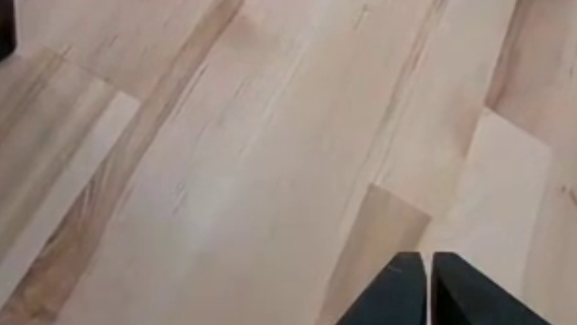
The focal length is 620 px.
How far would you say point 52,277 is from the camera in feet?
0.702

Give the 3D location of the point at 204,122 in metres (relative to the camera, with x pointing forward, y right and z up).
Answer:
(0.251, -0.032, 0.016)

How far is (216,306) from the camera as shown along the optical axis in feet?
0.739

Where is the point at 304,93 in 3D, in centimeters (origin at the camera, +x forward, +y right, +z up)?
(27.0, 0.8, 3.0)

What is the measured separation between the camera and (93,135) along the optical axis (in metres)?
0.236

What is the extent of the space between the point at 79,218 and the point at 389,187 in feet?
0.398

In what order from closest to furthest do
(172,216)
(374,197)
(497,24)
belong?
(172,216), (374,197), (497,24)

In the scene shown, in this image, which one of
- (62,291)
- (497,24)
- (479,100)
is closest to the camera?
(62,291)

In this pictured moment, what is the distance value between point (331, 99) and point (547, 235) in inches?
4.74

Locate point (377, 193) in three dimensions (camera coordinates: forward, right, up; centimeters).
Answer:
(26.2, 3.8, -1.3)

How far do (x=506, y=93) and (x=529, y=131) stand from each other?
2.3cm

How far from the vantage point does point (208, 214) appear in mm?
237

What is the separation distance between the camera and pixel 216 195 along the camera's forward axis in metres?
0.241

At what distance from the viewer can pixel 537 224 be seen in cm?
28.2

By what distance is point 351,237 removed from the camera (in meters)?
0.251

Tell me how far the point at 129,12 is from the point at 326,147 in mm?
95

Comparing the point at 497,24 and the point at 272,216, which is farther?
the point at 497,24

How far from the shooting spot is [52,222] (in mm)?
221

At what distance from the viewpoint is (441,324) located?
0.087m

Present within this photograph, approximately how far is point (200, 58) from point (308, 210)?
0.076 meters

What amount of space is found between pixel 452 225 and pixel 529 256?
0.137 feet

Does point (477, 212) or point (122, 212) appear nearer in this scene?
point (122, 212)

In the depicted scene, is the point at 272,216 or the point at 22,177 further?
the point at 272,216
